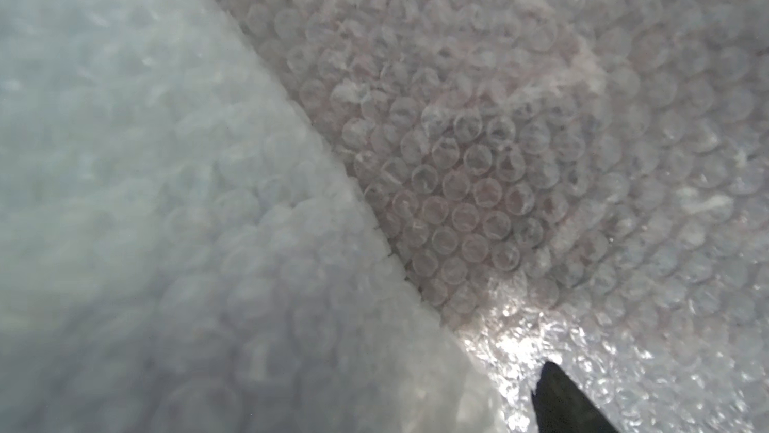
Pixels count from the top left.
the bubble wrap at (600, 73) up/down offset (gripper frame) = 6.9cm up.
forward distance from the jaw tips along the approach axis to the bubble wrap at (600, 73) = 4.1cm.
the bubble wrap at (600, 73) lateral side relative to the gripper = Right.
